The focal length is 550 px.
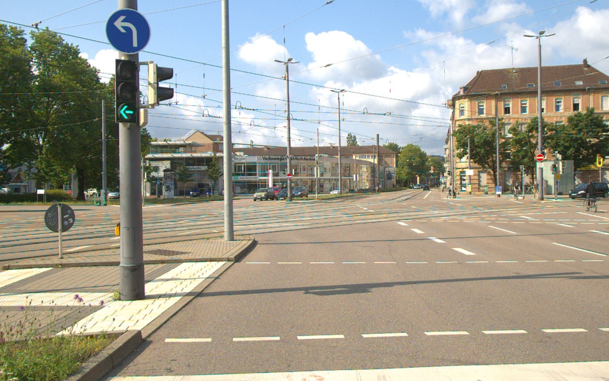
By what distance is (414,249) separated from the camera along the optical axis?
14618mm

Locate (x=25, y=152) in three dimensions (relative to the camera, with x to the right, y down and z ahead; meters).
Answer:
(-31.47, -4.13, 62.43)

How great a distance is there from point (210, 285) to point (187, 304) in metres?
1.46

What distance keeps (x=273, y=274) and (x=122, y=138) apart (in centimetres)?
6847

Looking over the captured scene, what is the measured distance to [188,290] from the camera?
836 centimetres

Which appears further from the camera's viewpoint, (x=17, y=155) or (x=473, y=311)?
(x=17, y=155)

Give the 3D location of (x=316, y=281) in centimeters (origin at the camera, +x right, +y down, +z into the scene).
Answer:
(21, 147, 936)

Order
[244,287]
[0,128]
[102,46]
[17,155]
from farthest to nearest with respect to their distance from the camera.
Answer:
[0,128] → [17,155] → [244,287] → [102,46]

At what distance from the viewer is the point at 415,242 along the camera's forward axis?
16422 millimetres

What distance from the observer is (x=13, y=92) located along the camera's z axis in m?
57.2

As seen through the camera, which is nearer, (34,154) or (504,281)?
(504,281)

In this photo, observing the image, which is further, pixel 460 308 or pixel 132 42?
pixel 132 42

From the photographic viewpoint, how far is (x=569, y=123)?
79.0 metres

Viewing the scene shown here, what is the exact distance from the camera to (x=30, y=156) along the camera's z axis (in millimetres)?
62336

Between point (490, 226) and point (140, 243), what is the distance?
13607 millimetres

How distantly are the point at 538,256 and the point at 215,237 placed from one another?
340 inches

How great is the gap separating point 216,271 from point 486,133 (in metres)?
75.1

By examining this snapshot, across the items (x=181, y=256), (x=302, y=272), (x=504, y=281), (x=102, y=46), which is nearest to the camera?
(x=102, y=46)

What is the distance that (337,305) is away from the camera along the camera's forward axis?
7479mm

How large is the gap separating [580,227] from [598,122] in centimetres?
6517

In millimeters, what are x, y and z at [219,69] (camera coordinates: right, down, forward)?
(-2948, -3986, 19017)

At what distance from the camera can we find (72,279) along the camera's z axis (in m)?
9.79

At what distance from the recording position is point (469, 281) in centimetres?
952
